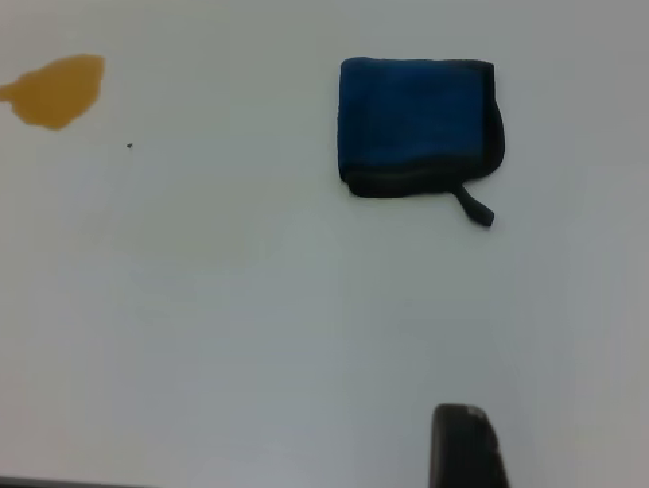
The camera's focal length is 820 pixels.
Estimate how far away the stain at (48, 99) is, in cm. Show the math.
Actual size: about 7.1 cm
Endpoints: (17, 114), (103, 73)
Apparent size = sqrt((103 - 17)^2 + (114 - 73)^2) = 95 px
Depth = focal length * actual size / apparent size = 820 * 7.1 / 95 = 61.3 cm
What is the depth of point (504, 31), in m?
0.64
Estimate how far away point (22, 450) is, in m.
0.48
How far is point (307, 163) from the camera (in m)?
0.58
